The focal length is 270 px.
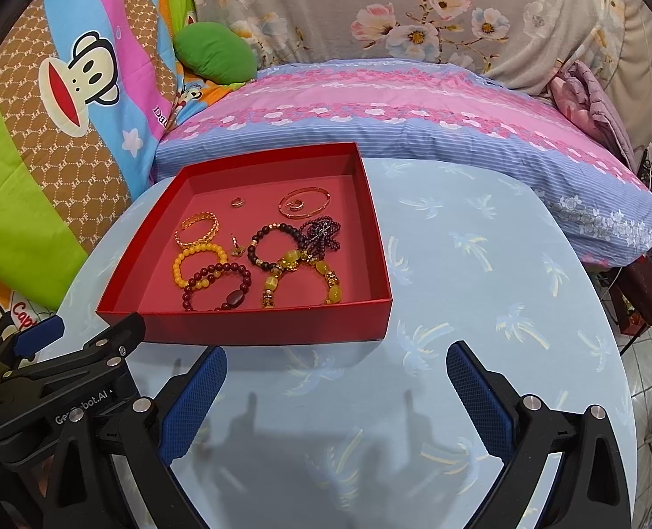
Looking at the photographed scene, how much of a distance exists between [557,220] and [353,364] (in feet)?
1.591

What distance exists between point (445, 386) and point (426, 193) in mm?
231

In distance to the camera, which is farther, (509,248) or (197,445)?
(509,248)

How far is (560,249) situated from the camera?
9.16 inches

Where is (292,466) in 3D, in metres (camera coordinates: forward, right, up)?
(0.138, -0.023, -0.128)

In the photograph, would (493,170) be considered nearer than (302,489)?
No

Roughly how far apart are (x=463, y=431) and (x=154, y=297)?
0.967ft

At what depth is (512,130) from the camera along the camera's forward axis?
41.3 cm

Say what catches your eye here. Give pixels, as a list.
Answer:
- amber bracelet (300, 283)
- gold bangle (198, 229)
- thin rose-gold bangle (303, 202)
- dark red bead bracelet (217, 286)
- yellow bead bracelet (199, 264)
- black bead bracelet (274, 246)

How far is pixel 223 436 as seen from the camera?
15.2 centimetres

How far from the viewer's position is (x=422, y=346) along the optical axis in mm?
185

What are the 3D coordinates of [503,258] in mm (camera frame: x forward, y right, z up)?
(232, 177, 7)

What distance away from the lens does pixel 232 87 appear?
2.387 feet

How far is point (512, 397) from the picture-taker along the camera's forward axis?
0.061 metres

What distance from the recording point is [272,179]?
0.354 metres

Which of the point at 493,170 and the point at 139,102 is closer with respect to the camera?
the point at 493,170

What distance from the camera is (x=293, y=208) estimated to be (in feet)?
1.004

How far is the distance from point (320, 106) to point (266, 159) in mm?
253
